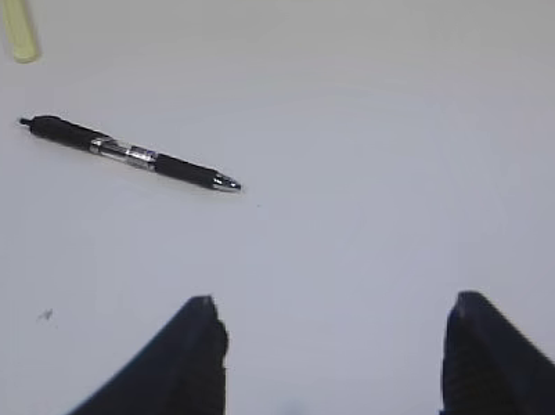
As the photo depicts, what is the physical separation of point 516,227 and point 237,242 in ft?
0.553

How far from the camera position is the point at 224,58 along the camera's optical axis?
1.599 ft

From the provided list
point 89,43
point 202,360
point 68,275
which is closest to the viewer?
point 202,360

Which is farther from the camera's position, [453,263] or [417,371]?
[453,263]

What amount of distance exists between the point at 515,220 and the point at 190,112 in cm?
22.1

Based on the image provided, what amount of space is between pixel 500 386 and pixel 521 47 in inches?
18.26

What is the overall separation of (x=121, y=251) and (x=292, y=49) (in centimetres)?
19.9

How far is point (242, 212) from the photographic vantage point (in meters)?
0.409

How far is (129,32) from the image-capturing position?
19.75 inches

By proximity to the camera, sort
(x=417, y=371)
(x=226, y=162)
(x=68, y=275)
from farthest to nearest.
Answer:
(x=226, y=162), (x=68, y=275), (x=417, y=371)

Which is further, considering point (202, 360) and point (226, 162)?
point (226, 162)

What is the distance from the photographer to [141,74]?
0.477 metres

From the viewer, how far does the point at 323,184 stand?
42.2 cm

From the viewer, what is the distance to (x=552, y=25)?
1.690 feet

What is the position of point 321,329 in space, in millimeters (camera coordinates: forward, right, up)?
(366, 24, -65)

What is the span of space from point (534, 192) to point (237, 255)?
0.191 metres

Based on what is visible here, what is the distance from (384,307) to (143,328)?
0.128 meters

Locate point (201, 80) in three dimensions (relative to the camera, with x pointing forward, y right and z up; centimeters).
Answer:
(47.4, -5.3, 8.8)

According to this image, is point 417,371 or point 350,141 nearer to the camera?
point 417,371

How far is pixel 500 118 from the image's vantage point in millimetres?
456

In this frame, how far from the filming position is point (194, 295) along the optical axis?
378 mm

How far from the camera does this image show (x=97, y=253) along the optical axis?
0.393m

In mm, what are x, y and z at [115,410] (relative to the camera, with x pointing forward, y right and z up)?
(84, -19, -24)
